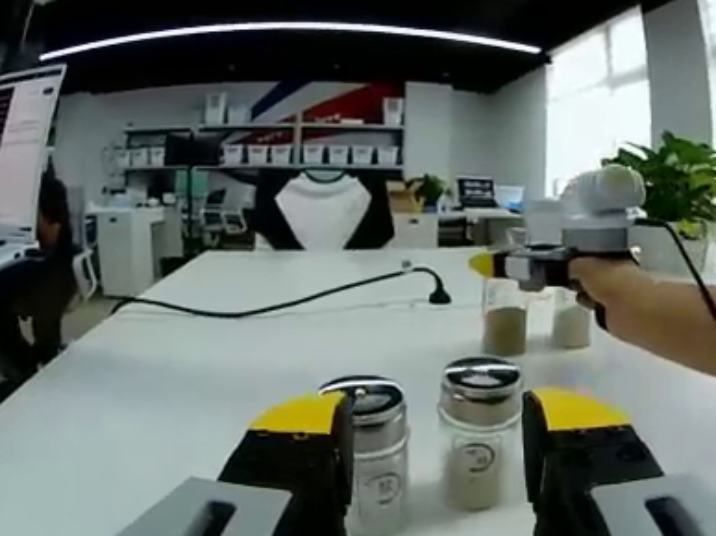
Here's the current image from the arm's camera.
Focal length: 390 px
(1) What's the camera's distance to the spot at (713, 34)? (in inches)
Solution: 57.4 inches.
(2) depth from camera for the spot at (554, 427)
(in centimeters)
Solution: 8.3 centimeters.
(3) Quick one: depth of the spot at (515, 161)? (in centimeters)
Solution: 474.8 centimeters.
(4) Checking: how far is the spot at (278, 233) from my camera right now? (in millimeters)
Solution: 1263 millimeters.
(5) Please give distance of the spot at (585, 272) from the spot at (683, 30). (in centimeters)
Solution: 309.4 centimeters.
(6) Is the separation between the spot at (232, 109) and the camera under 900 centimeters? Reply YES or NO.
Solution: YES.
